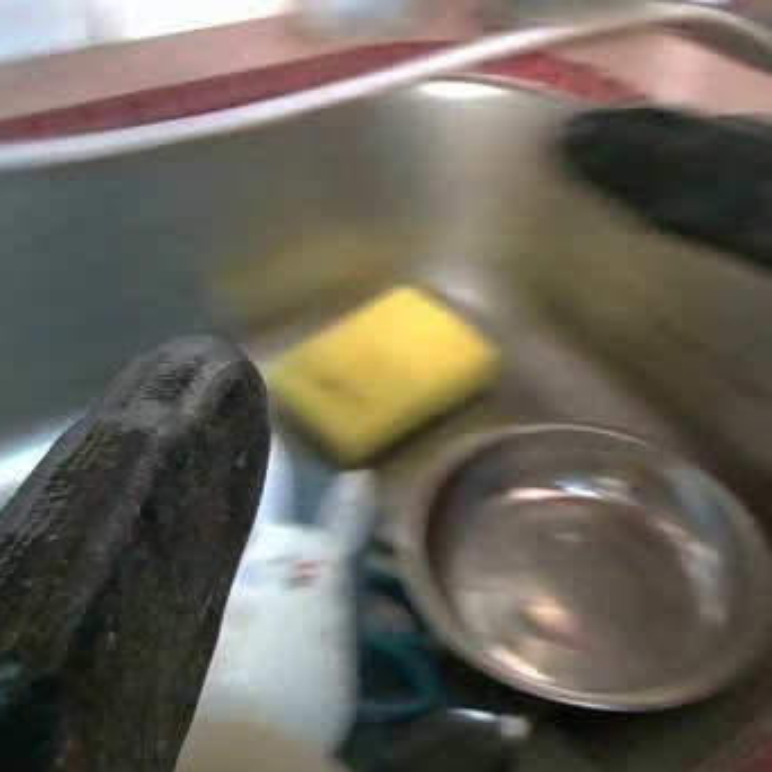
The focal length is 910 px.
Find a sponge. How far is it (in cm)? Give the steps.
Pixel: (402, 360)
Endpoints: (301, 421), (463, 323)
Apparent size = √((463 - 301)² + (421 - 323)²) = 189 px
Actual size ≈ 9.5 cm
Depth = focal length · actual size / apparent size = 910 · 9.5 / 189 = 45.7 cm
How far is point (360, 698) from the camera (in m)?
0.298
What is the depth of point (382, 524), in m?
0.398
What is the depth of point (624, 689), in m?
0.332
